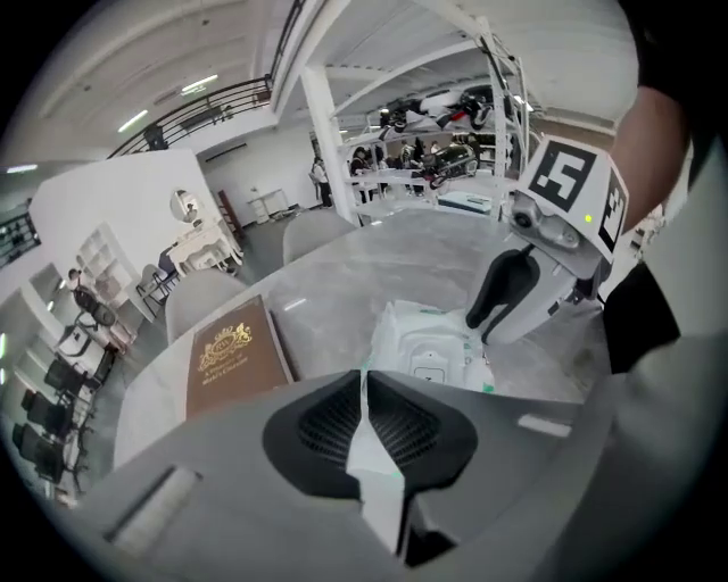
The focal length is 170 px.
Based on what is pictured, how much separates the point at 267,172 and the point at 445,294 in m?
5.781

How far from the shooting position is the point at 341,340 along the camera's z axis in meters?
0.246

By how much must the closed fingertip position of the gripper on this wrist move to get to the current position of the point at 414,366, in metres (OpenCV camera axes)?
(0.046, 0.029, 0.055)

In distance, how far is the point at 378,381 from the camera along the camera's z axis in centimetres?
8.9

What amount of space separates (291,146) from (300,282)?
566.2 centimetres

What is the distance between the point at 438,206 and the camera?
6.063 ft

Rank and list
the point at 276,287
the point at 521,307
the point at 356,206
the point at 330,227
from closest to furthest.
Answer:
the point at 521,307
the point at 276,287
the point at 330,227
the point at 356,206

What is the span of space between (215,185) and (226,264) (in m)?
3.050

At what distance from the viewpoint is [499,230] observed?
0.430 meters

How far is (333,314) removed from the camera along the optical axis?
0.290 m

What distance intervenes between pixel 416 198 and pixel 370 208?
0.741 m

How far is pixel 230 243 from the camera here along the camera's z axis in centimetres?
254.3

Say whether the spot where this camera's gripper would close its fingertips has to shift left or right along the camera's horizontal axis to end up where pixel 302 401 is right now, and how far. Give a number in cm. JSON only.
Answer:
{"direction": "left", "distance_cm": 3.5}

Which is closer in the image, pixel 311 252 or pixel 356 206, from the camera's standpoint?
pixel 311 252

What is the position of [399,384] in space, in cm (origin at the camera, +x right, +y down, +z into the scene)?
(1.9, 5.0, 8.0)

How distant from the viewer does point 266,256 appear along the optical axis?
2.678 metres

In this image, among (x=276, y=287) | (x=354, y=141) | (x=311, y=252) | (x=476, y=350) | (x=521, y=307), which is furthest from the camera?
(x=354, y=141)

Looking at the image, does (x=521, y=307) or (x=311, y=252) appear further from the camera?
(x=311, y=252)

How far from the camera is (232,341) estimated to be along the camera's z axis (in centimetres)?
21.2

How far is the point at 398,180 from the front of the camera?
139.5 centimetres

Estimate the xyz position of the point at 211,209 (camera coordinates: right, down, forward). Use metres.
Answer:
(-2.608, -1.336, 2.228)

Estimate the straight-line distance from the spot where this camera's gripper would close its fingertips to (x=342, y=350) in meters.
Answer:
0.133

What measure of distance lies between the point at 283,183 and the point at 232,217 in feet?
5.844

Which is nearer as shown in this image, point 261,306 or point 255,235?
point 261,306

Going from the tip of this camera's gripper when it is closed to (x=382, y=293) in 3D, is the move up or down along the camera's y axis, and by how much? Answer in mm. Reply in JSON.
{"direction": "up", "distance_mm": 41}

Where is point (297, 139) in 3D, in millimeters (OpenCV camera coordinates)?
(-1864, -4238, 3823)
